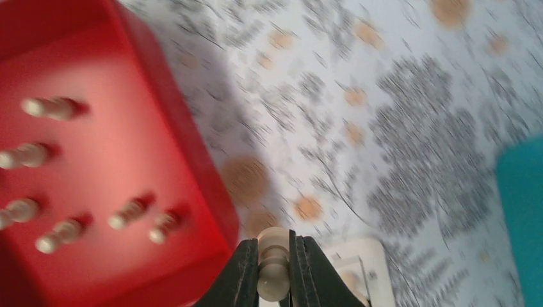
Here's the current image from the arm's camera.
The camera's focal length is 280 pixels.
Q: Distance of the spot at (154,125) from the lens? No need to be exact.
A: around 19 cm
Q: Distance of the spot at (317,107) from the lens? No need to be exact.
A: around 20 cm
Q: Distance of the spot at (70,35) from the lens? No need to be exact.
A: around 18 cm
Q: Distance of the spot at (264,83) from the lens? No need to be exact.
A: around 20 cm
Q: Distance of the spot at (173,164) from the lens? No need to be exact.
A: around 20 cm
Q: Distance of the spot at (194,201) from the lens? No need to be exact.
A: around 20 cm
